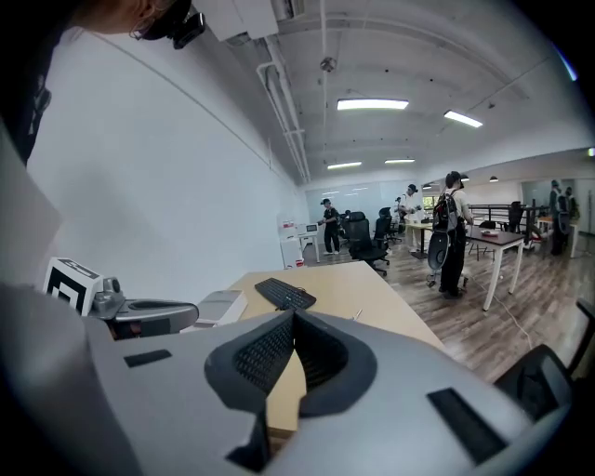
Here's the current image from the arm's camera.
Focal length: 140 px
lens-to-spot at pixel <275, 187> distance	96.0 in
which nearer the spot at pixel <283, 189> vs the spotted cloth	not in frame
